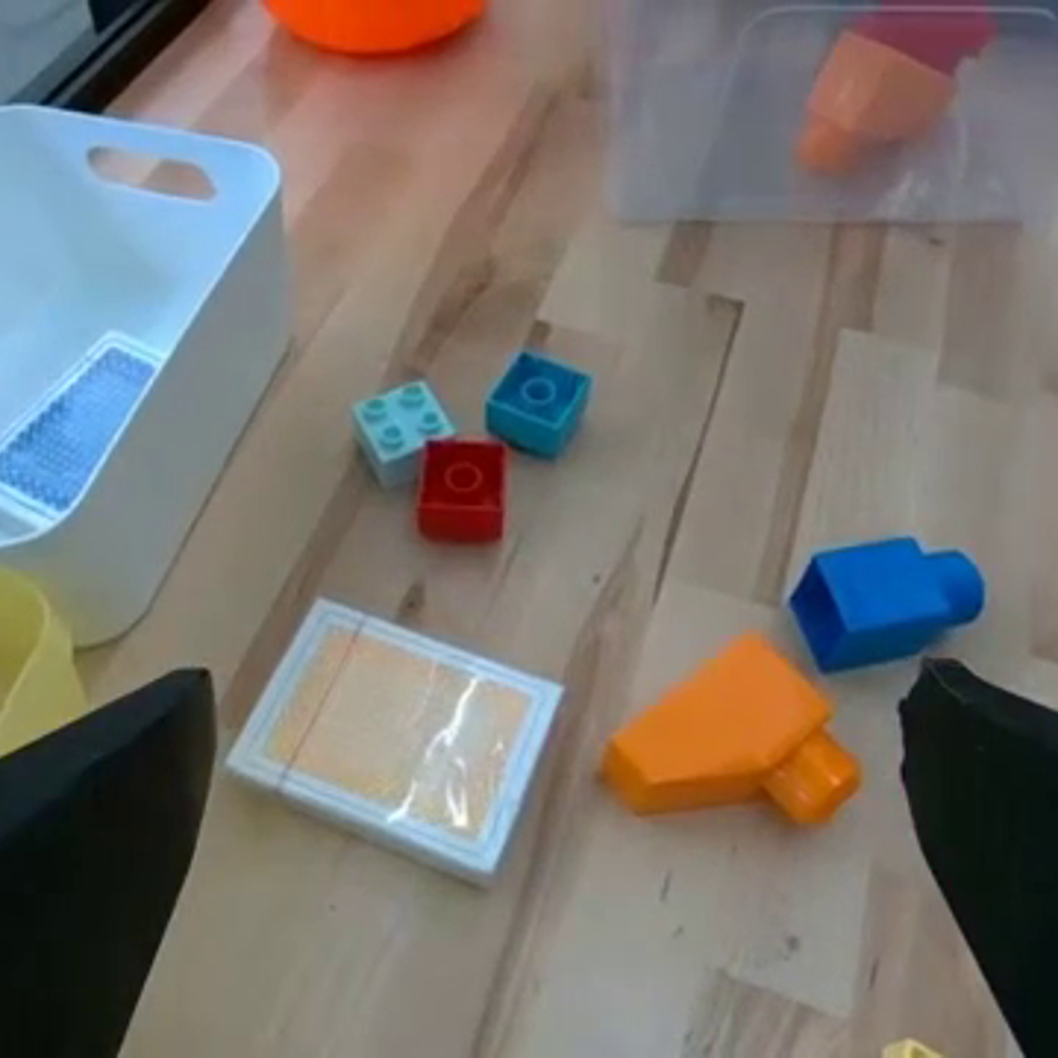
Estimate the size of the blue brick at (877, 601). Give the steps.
True size ≈ 6.3 cm
Edge pixels: (795, 618), (982, 581)
Apparent size = √((982 − 795)² + (618 − 581)²) = 191 px
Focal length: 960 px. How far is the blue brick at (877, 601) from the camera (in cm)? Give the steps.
Distance = focal length × true size / apparent size = 960 × 6.3 / 191 = 31.7 cm
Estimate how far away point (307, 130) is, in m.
0.509
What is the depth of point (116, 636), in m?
0.341
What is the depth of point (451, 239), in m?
0.460
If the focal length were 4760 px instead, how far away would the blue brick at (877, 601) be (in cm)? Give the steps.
Distance = focal length × true size / apparent size = 4760 × 6.3 / 191 = 157.0 cm
